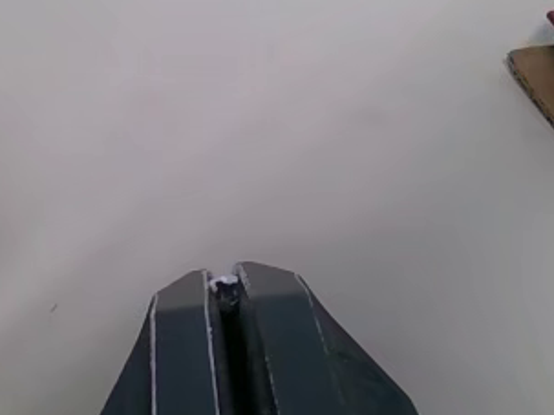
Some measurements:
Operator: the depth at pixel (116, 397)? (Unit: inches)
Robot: Roughly 3.0 in
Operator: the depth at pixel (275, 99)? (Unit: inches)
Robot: Roughly 6.0 in
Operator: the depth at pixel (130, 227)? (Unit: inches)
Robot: Roughly 5.0 in
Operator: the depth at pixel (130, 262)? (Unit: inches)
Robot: Roughly 4.8 in
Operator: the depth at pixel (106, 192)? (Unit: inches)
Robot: Roughly 5.2 in
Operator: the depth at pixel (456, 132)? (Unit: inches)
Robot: Roughly 5.9 in
